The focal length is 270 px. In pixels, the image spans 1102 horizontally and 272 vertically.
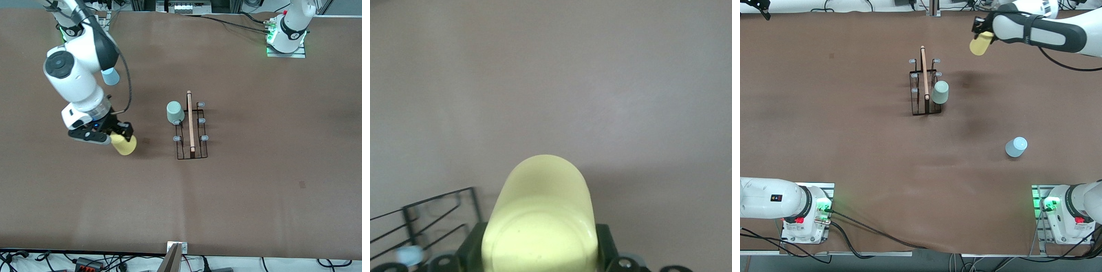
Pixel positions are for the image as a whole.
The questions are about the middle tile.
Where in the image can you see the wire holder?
(415, 220)

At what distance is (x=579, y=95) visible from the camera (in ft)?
1.277

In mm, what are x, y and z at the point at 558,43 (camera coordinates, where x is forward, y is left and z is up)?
(397, -12, 137)

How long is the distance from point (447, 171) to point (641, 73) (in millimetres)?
335

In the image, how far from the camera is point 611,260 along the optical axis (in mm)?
114

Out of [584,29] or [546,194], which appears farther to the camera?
[584,29]

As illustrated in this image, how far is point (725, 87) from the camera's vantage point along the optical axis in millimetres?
344

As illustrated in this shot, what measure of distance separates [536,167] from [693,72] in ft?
0.950

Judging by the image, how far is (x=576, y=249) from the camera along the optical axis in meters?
0.126

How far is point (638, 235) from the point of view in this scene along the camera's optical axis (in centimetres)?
36.7

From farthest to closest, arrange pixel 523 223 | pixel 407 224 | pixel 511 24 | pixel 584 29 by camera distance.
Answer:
1. pixel 407 224
2. pixel 511 24
3. pixel 584 29
4. pixel 523 223

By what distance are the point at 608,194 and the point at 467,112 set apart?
0.826 feet

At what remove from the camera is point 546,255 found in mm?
127

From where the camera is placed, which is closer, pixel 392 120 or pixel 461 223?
pixel 461 223

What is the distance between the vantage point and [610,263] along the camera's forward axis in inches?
4.40

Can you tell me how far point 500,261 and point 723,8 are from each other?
0.408 meters

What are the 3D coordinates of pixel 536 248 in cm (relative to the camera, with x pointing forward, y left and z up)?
(12.7, 0.7, -5.4)

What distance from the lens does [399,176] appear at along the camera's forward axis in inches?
17.97
